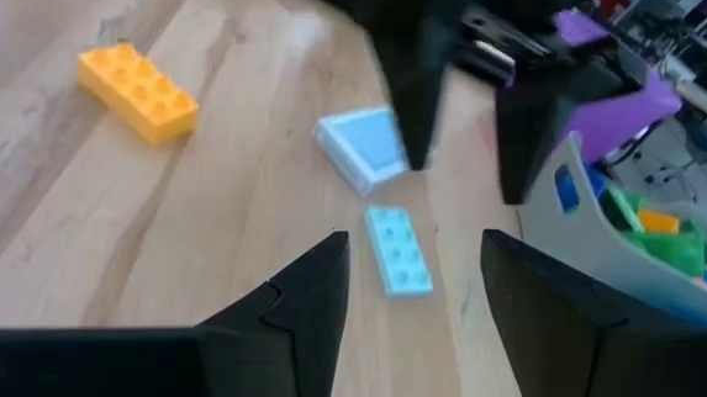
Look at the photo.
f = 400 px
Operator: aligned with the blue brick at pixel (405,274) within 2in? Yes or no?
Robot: No
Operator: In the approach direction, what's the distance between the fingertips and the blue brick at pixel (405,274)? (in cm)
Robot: 12.7cm
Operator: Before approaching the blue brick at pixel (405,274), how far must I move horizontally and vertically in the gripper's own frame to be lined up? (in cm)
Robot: Right by 0.8cm / down by 9.6cm
